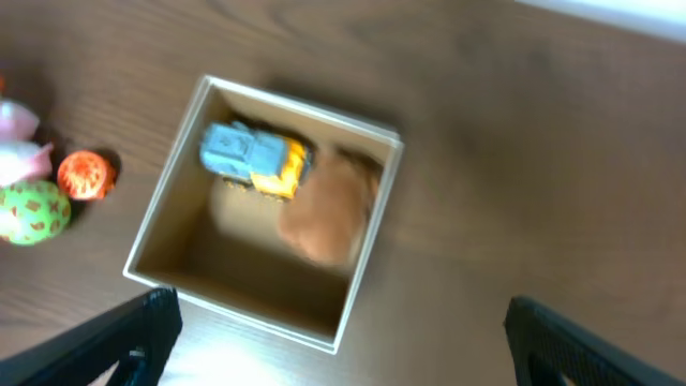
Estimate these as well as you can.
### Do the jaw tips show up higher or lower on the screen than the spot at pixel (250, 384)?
Higher

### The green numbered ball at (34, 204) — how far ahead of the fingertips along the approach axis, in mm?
233 mm

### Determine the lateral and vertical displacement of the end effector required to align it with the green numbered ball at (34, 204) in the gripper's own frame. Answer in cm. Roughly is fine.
Left by 31 cm / down by 8 cm

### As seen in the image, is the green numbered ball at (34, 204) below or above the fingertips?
Above

